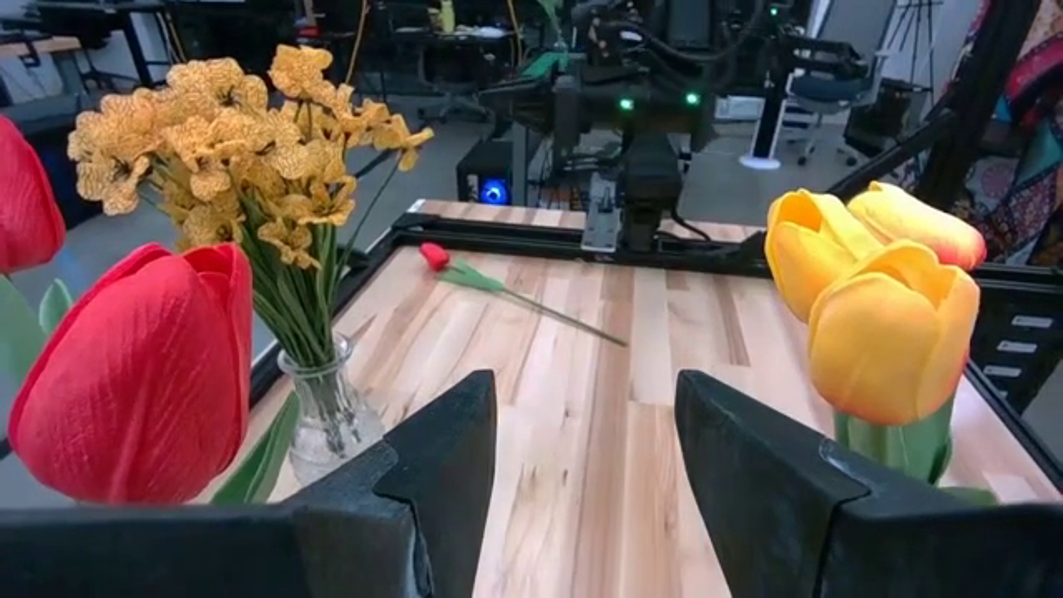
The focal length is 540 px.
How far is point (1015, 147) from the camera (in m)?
2.488
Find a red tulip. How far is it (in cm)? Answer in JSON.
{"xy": [127, 426], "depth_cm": 8.1}
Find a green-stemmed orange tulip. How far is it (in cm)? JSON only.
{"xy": [891, 323], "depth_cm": 10.4}
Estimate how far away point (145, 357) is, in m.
0.079
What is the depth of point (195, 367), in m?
0.084
